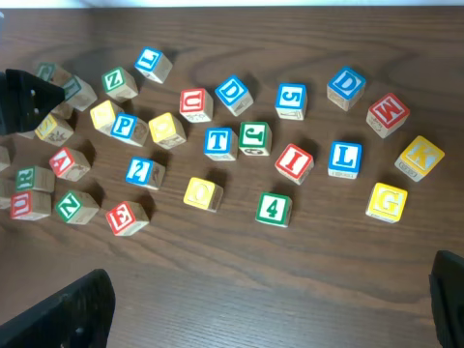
1. how wide the block located at 422,155 is? (in cm) Round it.
approximately 4 centimetres
2. what is distance of the block located at 422,155 to the camera
(in cm) Round it.
approximately 30 centimetres
